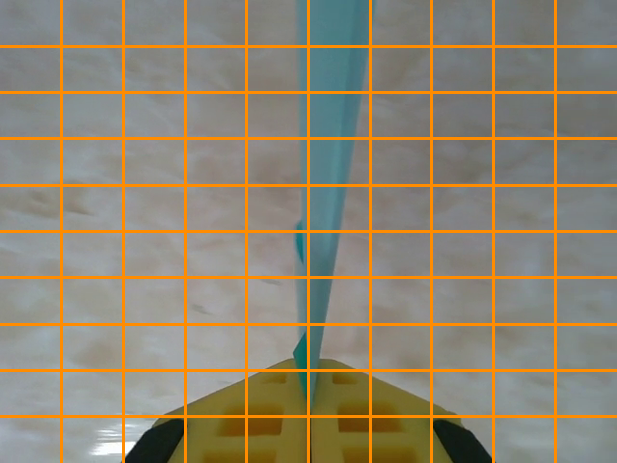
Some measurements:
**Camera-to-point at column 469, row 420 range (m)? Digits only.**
0.265

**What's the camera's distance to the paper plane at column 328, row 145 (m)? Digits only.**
0.277

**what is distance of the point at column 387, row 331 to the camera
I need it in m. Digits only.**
0.268

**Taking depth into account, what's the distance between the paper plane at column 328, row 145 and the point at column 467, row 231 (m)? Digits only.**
0.119

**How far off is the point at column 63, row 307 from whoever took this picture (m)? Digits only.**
0.267

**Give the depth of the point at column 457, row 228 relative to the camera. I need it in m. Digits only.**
0.274

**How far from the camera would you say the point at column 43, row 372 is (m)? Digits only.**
0.263

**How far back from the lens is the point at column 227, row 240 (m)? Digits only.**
0.271

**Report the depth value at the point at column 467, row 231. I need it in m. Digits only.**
0.274

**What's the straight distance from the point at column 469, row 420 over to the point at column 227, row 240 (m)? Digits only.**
0.213

